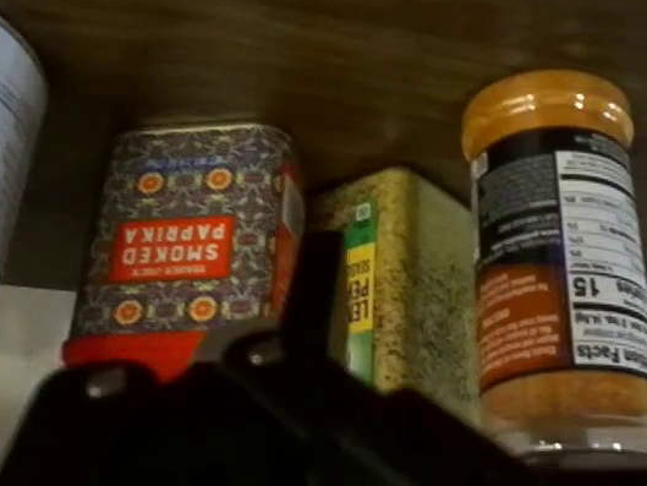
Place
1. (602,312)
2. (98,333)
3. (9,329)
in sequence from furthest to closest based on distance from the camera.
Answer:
(9,329)
(98,333)
(602,312)

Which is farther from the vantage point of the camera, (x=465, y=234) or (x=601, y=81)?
(x=465, y=234)

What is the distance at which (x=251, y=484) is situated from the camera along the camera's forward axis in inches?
4.80

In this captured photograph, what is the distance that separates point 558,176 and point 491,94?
3.8cm

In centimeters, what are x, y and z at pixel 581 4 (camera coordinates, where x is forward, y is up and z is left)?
(23.7, 6.6, -7.1)

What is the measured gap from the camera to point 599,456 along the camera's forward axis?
21.0cm

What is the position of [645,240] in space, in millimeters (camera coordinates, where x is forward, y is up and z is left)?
(358, 1, -132)

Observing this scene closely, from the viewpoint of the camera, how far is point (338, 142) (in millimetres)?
307

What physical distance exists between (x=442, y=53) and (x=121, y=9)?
9.1 cm

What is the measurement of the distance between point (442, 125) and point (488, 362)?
8.9 cm

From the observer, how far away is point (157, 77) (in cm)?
28.0

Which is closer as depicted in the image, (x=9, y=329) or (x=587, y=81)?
(x=587, y=81)

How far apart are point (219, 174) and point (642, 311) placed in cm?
13.8

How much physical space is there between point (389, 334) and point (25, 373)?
0.279 meters

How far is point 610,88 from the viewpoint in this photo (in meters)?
0.265

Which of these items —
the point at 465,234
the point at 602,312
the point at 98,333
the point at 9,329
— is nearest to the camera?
the point at 602,312

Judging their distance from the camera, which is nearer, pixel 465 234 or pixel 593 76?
pixel 593 76

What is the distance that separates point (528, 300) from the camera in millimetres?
235

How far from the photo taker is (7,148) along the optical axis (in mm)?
252

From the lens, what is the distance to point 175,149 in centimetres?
29.8

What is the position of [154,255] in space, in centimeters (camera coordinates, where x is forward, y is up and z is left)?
(28.2, -0.3, 5.1)

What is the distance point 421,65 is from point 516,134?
3.6 cm

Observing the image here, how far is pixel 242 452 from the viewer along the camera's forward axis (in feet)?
0.390
